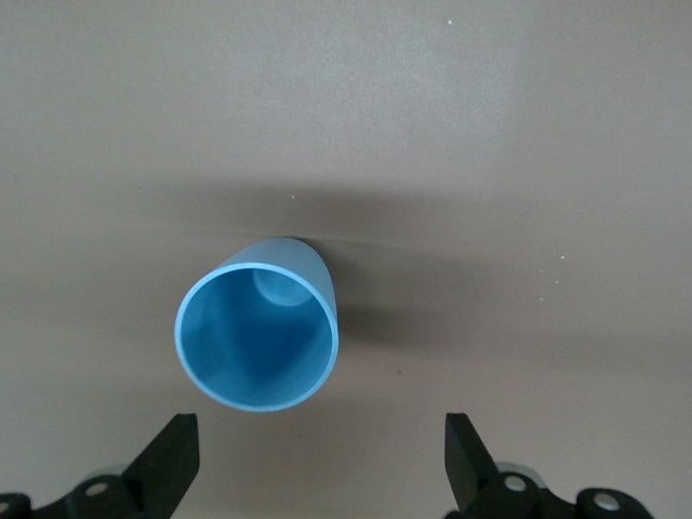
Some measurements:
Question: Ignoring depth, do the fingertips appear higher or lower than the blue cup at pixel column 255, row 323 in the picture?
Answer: In the picture, the fingertips appear lower than the blue cup at pixel column 255, row 323.

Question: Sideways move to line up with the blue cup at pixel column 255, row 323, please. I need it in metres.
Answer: Around 0.056 metres left.

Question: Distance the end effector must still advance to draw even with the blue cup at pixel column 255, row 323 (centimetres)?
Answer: The blue cup at pixel column 255, row 323: 13.1 centimetres.

